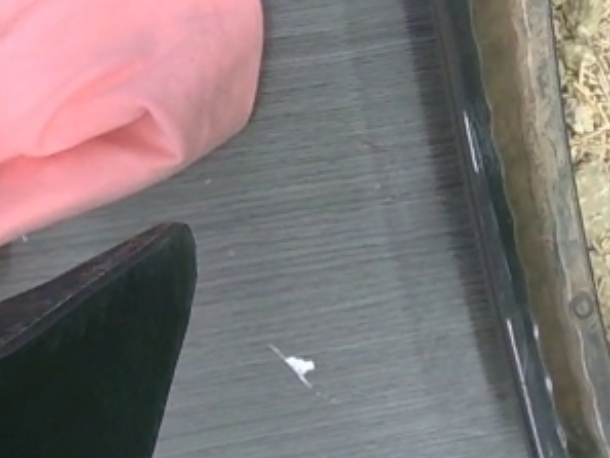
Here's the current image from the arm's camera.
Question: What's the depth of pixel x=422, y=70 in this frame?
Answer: 0.321 m

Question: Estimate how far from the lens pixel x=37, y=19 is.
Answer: 0.309 m

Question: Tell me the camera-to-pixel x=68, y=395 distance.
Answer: 0.107 m

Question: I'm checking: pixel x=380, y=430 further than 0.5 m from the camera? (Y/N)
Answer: N

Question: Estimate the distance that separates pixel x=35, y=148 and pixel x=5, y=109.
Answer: 0.017 m

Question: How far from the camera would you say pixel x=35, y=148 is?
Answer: 0.307 m

